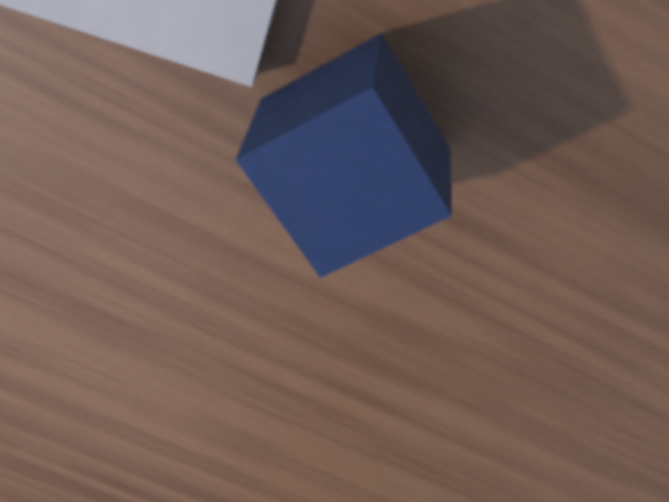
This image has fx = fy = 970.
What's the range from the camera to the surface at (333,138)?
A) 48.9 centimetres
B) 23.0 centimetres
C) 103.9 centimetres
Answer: B
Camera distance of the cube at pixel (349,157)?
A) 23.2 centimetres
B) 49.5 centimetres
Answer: A
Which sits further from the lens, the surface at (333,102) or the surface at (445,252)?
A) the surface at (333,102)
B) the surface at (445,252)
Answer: B
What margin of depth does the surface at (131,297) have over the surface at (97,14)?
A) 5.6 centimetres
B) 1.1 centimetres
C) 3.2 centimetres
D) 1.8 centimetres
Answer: A
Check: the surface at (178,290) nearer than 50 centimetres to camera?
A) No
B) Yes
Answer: B
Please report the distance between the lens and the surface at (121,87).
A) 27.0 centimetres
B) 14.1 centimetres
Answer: A
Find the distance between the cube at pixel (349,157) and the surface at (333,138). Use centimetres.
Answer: 0.6 centimetres.
